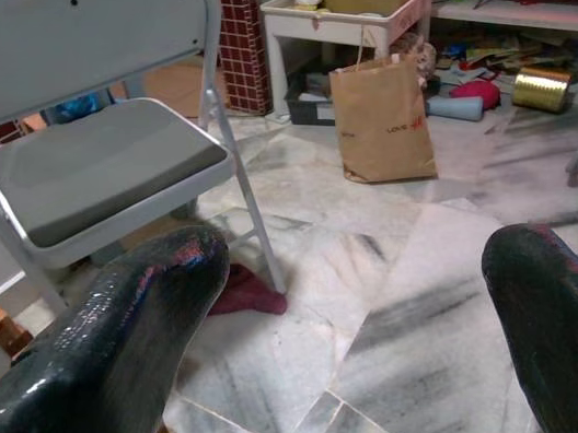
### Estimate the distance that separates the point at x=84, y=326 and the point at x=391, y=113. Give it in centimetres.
That's roughly 119.3cm.

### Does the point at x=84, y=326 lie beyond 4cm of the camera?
yes

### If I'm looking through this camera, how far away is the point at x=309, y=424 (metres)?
Its depth is about 0.794m.

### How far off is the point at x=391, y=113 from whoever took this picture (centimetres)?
Depth: 117.8cm.

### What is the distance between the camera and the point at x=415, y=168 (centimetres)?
Maybe 124.8cm.

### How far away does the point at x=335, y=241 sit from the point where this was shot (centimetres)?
113.2cm, roughly.

